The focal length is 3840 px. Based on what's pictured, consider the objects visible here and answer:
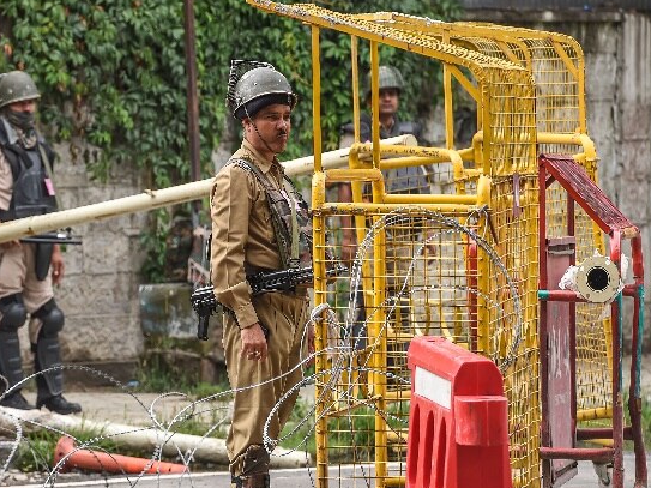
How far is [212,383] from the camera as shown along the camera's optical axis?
97.3 feet

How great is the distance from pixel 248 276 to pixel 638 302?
2.65m

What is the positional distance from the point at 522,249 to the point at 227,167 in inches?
73.0

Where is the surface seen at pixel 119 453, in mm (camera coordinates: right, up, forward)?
(-1310, -1333, 24378)

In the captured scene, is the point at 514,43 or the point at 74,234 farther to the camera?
the point at 74,234

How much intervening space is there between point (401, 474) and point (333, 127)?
1545 cm

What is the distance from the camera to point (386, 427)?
1712cm

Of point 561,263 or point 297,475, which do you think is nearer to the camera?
point 561,263

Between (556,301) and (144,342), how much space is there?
12.5 m

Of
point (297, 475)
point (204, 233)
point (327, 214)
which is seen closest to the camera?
point (327, 214)

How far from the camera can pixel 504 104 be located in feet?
54.3

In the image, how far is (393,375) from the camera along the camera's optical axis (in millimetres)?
15601

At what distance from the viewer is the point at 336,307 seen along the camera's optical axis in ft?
53.7

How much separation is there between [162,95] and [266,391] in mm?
14409

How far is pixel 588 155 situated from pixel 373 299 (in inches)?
104

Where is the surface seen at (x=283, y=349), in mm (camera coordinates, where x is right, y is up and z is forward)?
(-182, -458, 16669)

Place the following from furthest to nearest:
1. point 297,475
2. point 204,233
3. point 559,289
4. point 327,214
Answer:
point 204,233 → point 297,475 → point 559,289 → point 327,214

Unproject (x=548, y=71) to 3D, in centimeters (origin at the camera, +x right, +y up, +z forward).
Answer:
(131, 101, 2251)

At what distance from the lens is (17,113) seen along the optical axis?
87.6 feet

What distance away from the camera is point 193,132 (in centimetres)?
3034

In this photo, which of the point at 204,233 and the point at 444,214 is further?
the point at 204,233

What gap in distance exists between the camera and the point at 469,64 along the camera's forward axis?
1559 centimetres

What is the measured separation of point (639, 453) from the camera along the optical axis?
1925 centimetres
